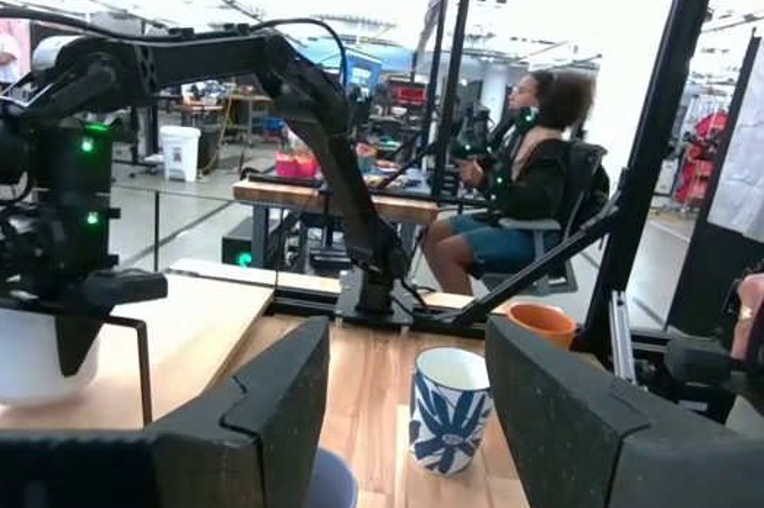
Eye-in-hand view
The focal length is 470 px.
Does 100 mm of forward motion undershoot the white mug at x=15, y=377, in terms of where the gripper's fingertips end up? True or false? True
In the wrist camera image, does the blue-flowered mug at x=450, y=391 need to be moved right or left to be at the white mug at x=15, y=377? Left
